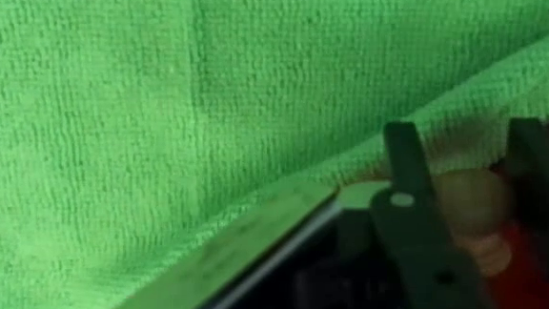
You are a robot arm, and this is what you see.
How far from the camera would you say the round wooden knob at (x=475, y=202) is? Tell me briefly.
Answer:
I'd say 12.3 centimetres.
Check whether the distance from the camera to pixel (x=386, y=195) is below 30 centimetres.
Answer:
yes
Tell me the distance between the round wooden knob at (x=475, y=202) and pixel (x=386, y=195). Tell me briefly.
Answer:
Approximately 1.6 centimetres.
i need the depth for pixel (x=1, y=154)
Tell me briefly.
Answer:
Maybe 22.4 centimetres.
